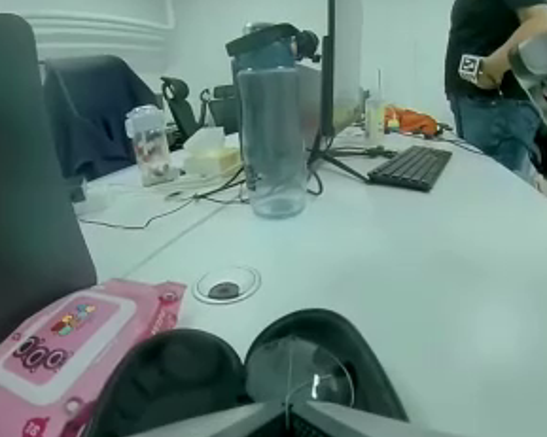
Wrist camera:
Of the spot at [108, 31] and the spot at [341, 248], the camera is farther from the spot at [108, 31].
The spot at [231, 333] is at a depth of 20.7 cm.
Depth-wise, of the spot at [78, 277] and the spot at [301, 156], the nearer is the spot at [78, 277].
The depth of the spot at [169, 199] is 53.4 cm.
